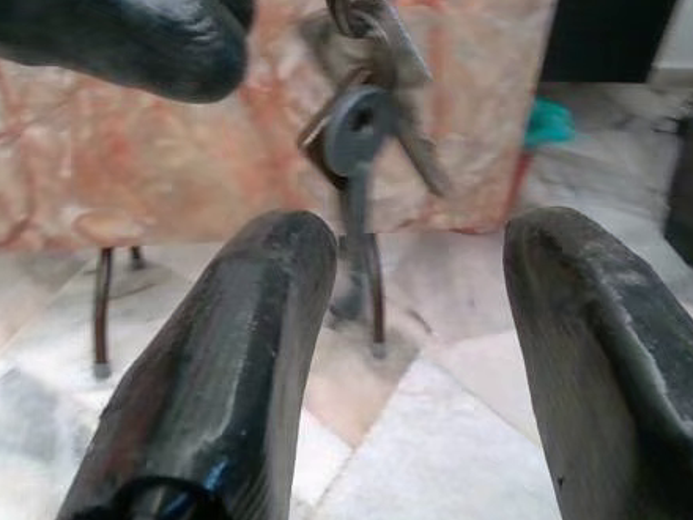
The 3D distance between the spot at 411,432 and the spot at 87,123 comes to 67.8 centimetres.
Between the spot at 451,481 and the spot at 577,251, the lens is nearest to the spot at 577,251.
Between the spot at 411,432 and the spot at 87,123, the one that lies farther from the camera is the spot at 411,432.
